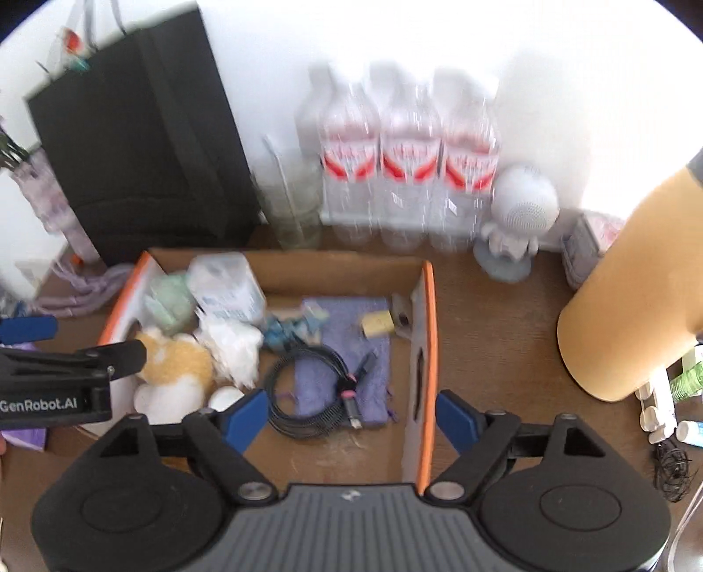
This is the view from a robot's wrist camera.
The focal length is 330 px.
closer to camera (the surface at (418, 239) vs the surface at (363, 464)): the surface at (363, 464)
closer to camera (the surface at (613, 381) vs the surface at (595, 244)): the surface at (613, 381)
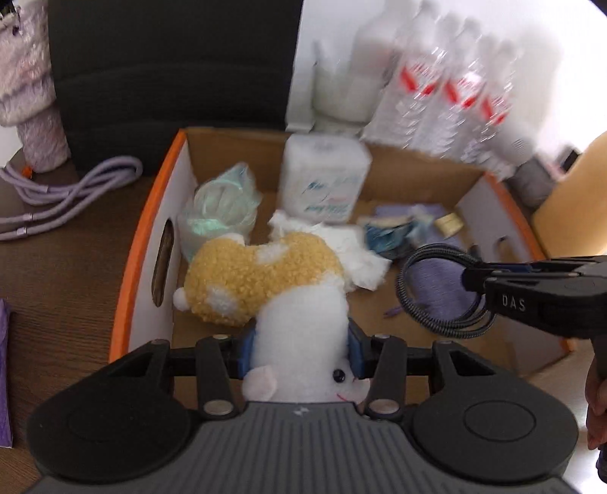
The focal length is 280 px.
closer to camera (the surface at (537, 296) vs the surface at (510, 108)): the surface at (537, 296)
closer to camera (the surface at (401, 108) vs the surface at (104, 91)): the surface at (104, 91)
